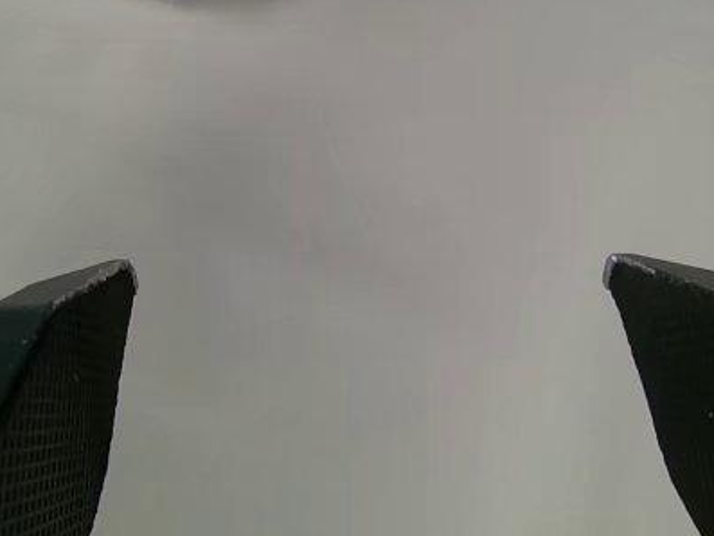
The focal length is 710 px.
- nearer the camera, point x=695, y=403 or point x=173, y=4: point x=695, y=403
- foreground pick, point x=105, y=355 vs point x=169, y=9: point x=105, y=355
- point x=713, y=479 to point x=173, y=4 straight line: 0.302 m
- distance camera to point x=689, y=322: 0.085 m
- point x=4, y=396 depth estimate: 0.062 m
